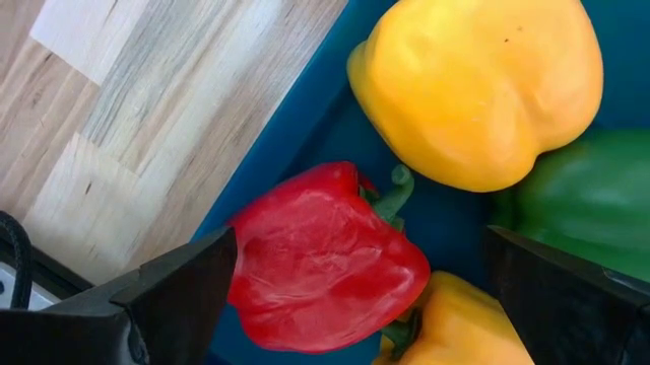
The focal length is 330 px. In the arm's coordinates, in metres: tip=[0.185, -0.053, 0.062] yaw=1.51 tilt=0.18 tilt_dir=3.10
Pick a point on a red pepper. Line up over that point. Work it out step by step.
Red pepper: at (332, 272)
Where the gripper would land: (356, 234)
Gap right in the image ≈ -0.009 m
Gap up in the image ≈ -0.014 m
Image right, in the arm's axes = (cos(yaw), sin(yaw)) = (cos(1.51), sin(1.51)) = (0.061, 0.998)
Image up, in the arm's axes = (-sin(yaw), cos(yaw)) = (-0.998, 0.061)
Move = gap right * image right + gap up * image up = -0.009 * (0.061, 0.998) + (-0.014) * (-0.998, 0.061) = (0.013, -0.010) m
Goal = tip + move = (0.185, -0.053) + (0.013, -0.010) = (0.198, -0.063) m
Distance to move = sqrt(0.013^2 + (-0.010)^2) = 0.016 m
Already lined up (within 0.02 m)? 0.016 < 0.02, so yes
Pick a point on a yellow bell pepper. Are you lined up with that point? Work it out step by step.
Yellow bell pepper: at (474, 71)
Where the gripper would land: (356, 234)
Gap right in the image ≈ 0.036 m
Gap up in the image ≈ 0.055 m
Image right, in the arm's axes = (cos(yaw), sin(yaw)) = (cos(1.51), sin(1.51)) = (0.061, 0.998)
Image up, in the arm's axes = (-sin(yaw), cos(yaw)) = (-0.998, 0.061)
Move = gap right * image right + gap up * image up = 0.036 * (0.061, 0.998) + 0.055 * (-0.998, 0.061) = (-0.053, 0.039) m
Goal = tip + move = (0.185, -0.053) + (-0.053, 0.039) = (0.132, -0.014) m
Distance to move = sqrt((-0.053)^2 + 0.039^2) = 0.066 m
Lined up (within 0.02 m)? 0.066 >= 0.02, so no
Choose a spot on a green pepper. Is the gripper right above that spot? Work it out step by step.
Green pepper: at (576, 207)
Where the gripper would land: (356, 234)
Gap right in the image ≈ 0.079 m
Gap up in the image ≈ 0.010 m
Image right, in the arm's axes = (cos(yaw), sin(yaw)) = (cos(1.51), sin(1.51)) = (0.061, 0.998)
Image up, in the arm's axes = (-sin(yaw), cos(yaw)) = (-0.998, 0.061)
Move = gap right * image right + gap up * image up = 0.079 * (0.061, 0.998) + 0.010 * (-0.998, 0.061) = (-0.005, 0.079) m
Goal = tip + move = (0.185, -0.053) + (-0.005, 0.079) = (0.180, 0.026) m
Distance to move = sqrt((-0.005)^2 + 0.079^2) = 0.079 m
Lined up (within 0.02 m)? 0.079 >= 0.02, so no
